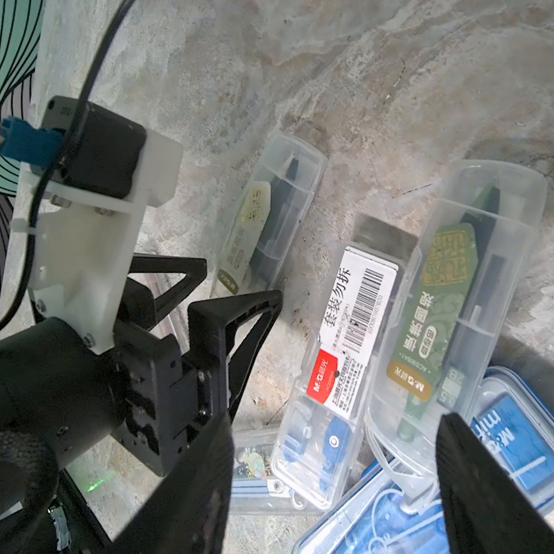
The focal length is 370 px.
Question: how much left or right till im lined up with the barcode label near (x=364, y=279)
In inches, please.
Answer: right by 0.7

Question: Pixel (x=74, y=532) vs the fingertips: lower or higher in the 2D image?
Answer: lower

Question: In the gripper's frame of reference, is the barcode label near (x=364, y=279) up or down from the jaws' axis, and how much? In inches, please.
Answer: down by 0.9

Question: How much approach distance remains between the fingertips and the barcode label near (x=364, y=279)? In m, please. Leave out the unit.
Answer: 0.098

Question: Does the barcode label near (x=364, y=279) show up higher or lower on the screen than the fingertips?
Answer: higher

